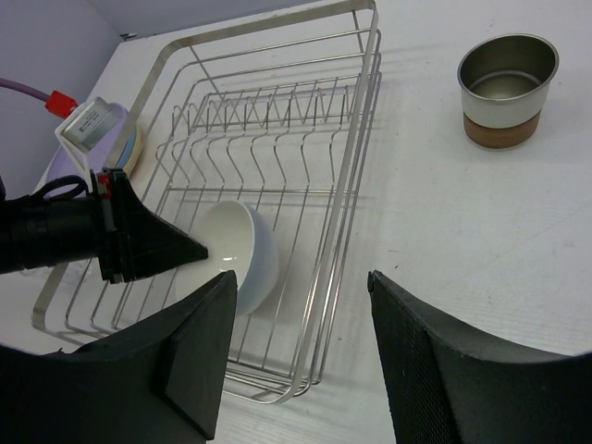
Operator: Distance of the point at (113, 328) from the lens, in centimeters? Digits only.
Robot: 46.3
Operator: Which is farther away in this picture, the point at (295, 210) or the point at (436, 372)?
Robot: point at (295, 210)
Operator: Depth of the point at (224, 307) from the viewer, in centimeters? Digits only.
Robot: 12.5
